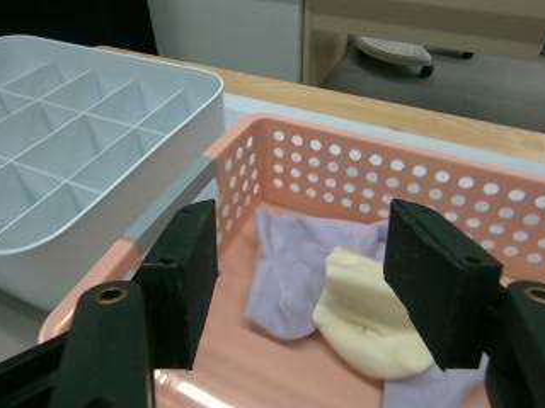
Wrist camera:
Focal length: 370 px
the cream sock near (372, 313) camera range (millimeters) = 228
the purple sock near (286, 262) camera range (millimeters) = 257
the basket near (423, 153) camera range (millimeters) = 243
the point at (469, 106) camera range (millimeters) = 1567
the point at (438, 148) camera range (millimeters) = 381
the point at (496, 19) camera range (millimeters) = 1172
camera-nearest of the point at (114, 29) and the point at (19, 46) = point at (19, 46)
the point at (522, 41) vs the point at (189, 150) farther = point at (522, 41)
